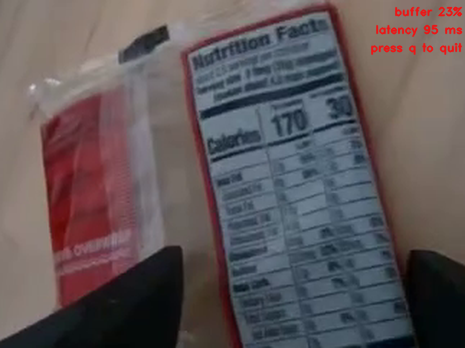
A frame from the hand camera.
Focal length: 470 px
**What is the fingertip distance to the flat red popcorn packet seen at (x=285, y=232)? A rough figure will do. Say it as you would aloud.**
One centimetre

